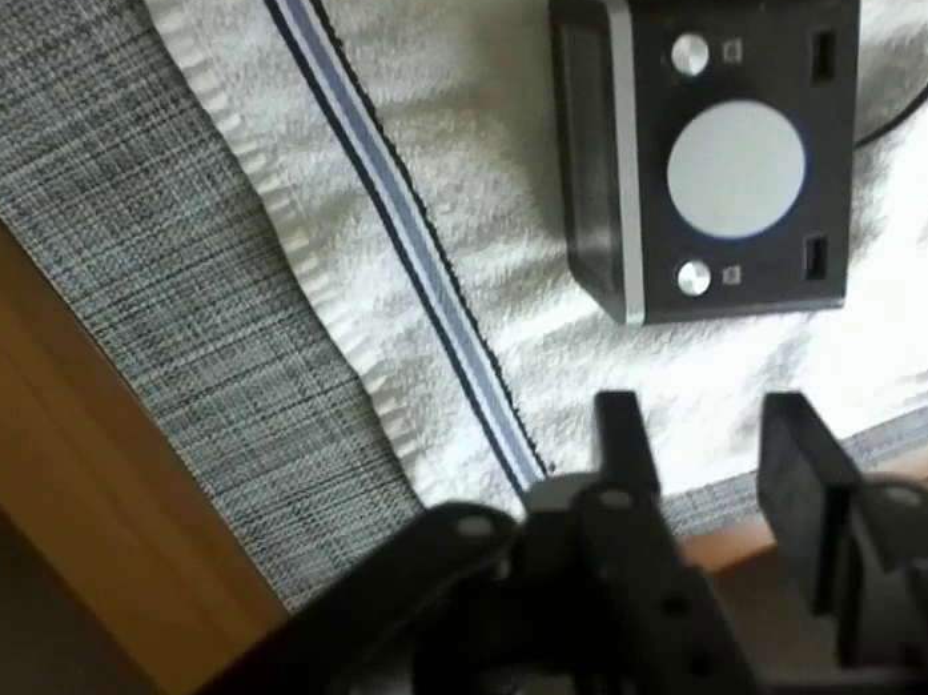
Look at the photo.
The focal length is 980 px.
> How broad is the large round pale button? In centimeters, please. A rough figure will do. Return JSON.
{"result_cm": 4}
